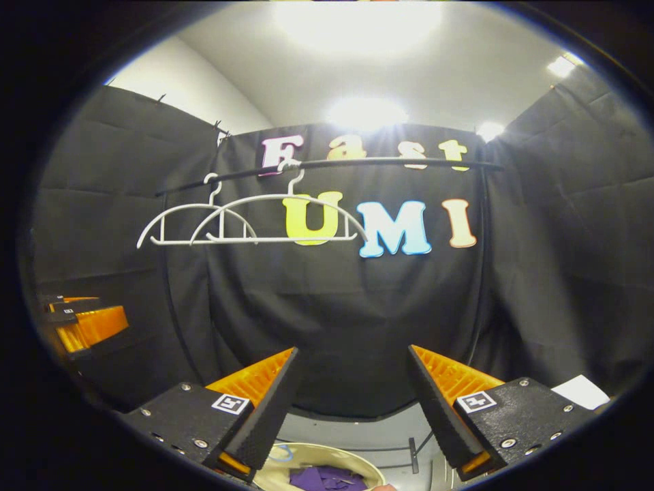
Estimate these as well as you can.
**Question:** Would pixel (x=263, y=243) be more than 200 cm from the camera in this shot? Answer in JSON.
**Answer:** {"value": false}

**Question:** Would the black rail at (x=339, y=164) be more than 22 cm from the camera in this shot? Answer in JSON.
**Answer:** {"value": true}

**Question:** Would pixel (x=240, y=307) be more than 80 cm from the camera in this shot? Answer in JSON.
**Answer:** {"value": true}

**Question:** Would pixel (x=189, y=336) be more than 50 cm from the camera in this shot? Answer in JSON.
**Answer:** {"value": true}

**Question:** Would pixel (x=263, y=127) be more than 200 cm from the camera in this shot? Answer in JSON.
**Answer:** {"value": true}

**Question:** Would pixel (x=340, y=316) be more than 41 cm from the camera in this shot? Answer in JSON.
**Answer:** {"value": true}

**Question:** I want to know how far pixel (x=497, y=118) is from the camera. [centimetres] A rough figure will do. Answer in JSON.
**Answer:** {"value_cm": 179}

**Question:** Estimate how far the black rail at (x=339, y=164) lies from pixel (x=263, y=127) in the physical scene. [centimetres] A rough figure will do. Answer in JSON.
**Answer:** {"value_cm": 268}

